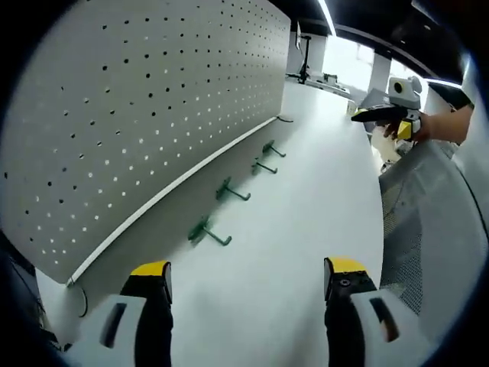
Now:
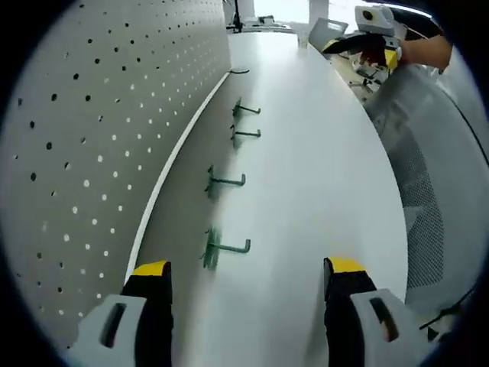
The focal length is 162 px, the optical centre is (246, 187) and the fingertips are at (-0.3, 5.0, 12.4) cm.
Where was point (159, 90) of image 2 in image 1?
[204, 113]
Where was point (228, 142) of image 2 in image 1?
[249, 168]
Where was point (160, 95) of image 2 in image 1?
[203, 118]
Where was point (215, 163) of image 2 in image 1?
[233, 178]
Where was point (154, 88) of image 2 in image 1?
[201, 109]
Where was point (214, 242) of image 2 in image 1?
[205, 227]
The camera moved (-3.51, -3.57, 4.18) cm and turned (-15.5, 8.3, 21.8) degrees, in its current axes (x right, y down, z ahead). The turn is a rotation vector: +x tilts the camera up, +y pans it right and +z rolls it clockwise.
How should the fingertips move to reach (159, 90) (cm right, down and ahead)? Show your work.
Same point in image 1: (204, 113)
Lens distortion: too large to triangulate
Estimated depth ≈ 15.8 cm
Right of the camera ≈ -11.2 cm
Down from the camera ≈ -12.4 cm
From the fingertips = (right, down, depth) - fingertips = (-11.2, -12.4, 15.8) - (-0.3, 5.0, 12.4) = (-10.9, -17.4, 3.4) cm
Between the fingers? no
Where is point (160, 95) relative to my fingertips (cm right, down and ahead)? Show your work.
Same point in image 1: (203, 118)
Lens distortion: too large to triangulate
Estimated depth ≈ 16.4 cm
Right of the camera ≈ -11.2 cm
Down from the camera ≈ -11.8 cm
From the fingertips = (right, down, depth) - fingertips = (-11.2, -11.8, 16.4) - (-0.3, 5.0, 12.4) = (-10.9, -16.8, 4.0) cm
Between the fingers? no
